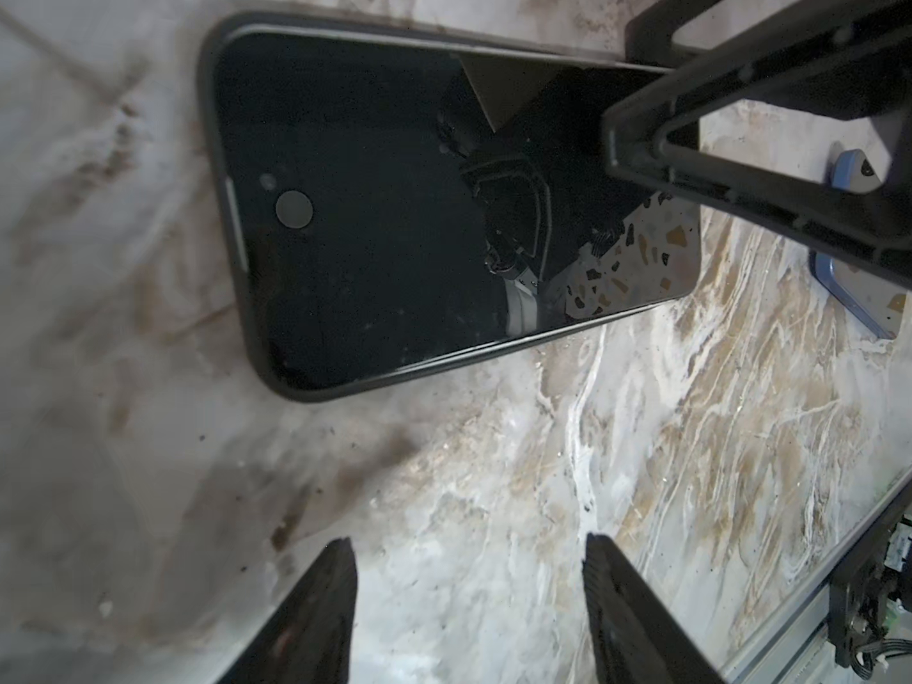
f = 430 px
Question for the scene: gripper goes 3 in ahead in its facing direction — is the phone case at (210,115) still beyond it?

no

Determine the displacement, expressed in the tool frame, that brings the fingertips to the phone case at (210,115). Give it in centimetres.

5.1 to the left; 8.3 up; 3.4 forward

